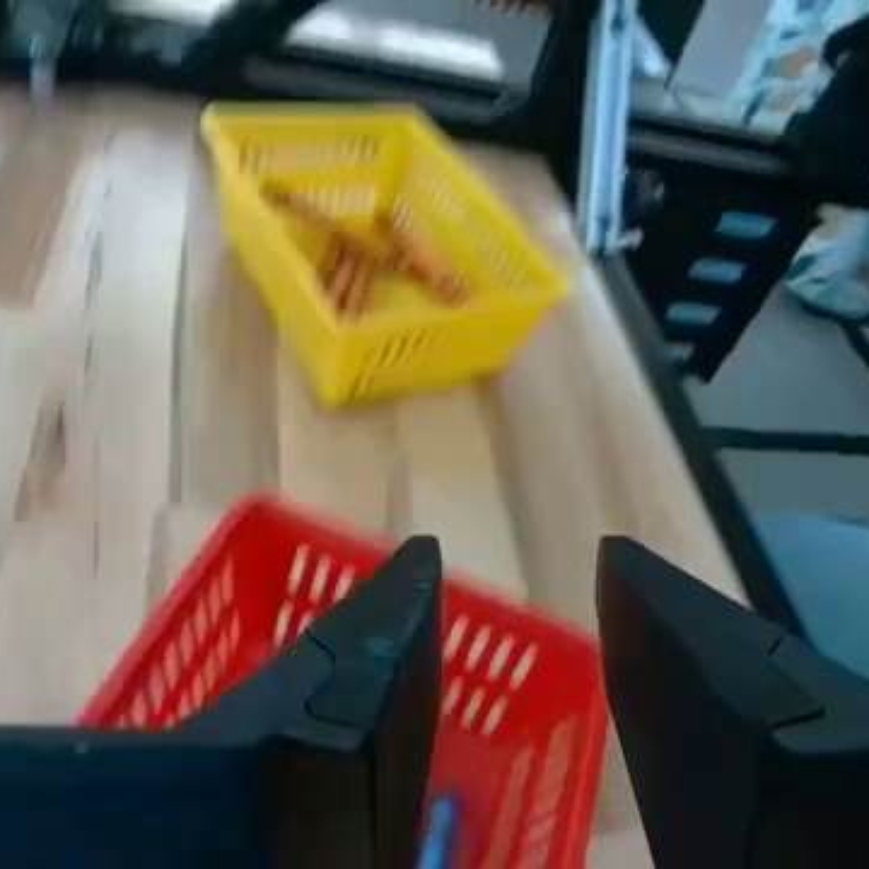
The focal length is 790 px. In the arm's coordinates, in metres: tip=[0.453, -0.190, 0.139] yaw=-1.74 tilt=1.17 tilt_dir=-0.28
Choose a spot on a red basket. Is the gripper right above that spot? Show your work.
Red basket: at (276, 566)
Going straight down, the gripper lands: below the picture
Offset right in the picture: about -0.038 m
Offset up in the picture: about 0.073 m
Picture right, in the arm's axes = (cos(yaw), sin(yaw)) = (cos(-1.74), sin(-1.74)) = (-0.168, -0.986)
Picture up, in the arm's axes = (-sin(yaw), cos(yaw)) = (0.986, -0.168)
Move = offset right * picture right + offset up * picture up = -0.038 * (-0.168, -0.986) + 0.073 * (0.986, -0.168) = (0.078, 0.025) m
Target = tip + move = (0.453, -0.190) + (0.078, 0.025) = (0.531, -0.165) m
Length of the move = sqrt(0.078^2 + 0.025^2) = 0.082 m
Lined up (within 0.02 m)? 0.082 >= 0.02, so no
